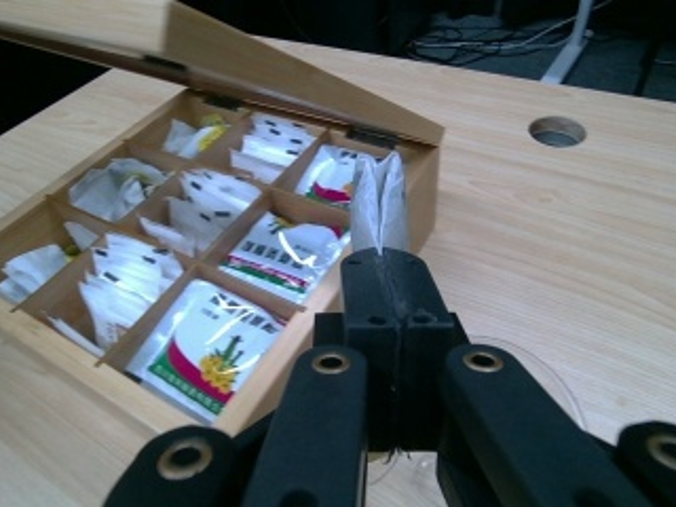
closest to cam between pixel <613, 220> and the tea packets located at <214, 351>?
tea packets located at <214, 351>
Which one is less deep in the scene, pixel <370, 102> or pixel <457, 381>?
pixel <457, 381>
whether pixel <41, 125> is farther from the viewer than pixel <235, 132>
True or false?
true
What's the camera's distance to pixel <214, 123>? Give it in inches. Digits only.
14.7
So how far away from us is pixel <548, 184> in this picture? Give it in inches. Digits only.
14.6
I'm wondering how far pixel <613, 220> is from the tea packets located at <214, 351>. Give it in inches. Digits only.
11.8
